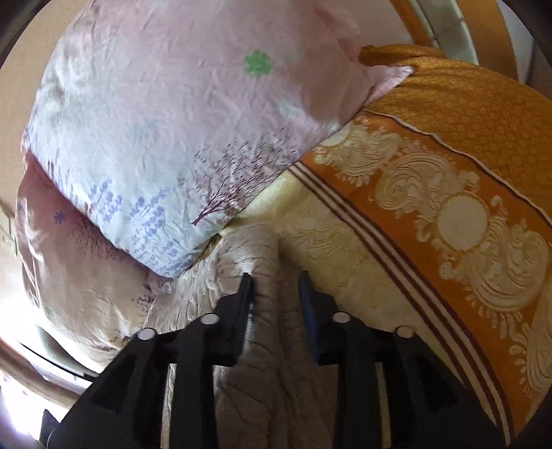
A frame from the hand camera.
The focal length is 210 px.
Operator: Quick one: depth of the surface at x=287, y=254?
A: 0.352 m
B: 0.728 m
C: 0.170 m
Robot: C
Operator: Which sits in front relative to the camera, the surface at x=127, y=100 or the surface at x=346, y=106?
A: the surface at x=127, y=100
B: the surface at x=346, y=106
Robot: A
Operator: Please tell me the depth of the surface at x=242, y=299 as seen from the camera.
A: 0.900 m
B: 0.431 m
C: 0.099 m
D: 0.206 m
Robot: C
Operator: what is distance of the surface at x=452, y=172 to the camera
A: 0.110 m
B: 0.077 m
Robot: A
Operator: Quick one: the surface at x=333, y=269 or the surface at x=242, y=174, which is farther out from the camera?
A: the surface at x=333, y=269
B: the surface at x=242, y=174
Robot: B
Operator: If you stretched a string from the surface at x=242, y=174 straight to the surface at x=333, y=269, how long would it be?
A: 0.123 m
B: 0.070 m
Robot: A
